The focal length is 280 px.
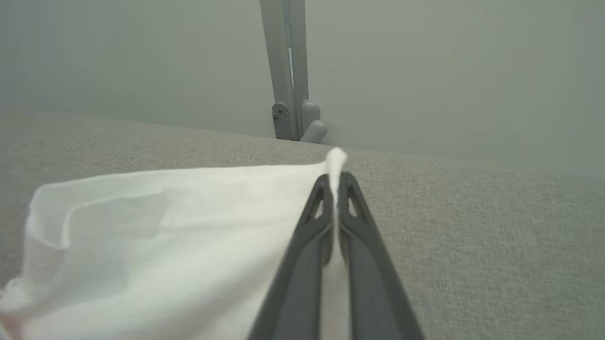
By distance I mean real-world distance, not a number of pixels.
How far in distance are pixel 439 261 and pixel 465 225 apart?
3.8 centimetres

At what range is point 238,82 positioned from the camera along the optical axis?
21.44 inches

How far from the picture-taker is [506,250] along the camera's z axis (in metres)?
0.176

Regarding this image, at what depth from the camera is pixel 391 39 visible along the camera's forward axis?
420 mm

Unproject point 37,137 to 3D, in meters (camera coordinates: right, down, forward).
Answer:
(-0.274, -0.034, 0.298)

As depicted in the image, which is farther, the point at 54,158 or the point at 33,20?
the point at 33,20

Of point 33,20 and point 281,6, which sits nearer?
point 281,6

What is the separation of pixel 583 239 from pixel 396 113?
35.7 centimetres

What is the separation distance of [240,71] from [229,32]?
0.071 m

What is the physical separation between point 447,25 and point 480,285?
37.6 cm

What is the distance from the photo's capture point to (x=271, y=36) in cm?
46.8

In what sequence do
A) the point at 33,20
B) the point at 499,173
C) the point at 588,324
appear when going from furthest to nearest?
the point at 33,20 > the point at 499,173 > the point at 588,324

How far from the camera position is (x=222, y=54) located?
511mm

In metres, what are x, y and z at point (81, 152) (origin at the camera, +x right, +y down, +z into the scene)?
(-0.208, -0.016, 0.273)

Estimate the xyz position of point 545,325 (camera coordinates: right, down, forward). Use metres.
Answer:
(0.134, 0.087, 0.143)

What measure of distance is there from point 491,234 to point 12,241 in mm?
333

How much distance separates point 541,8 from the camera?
1.102ft

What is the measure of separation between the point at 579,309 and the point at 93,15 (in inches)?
29.44

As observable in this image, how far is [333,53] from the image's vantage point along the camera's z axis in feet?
1.513

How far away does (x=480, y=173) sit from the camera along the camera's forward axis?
233 mm

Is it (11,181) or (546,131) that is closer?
(11,181)

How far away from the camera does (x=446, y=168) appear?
0.791 ft

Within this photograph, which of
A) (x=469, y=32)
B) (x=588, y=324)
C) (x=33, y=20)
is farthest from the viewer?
(x=33, y=20)
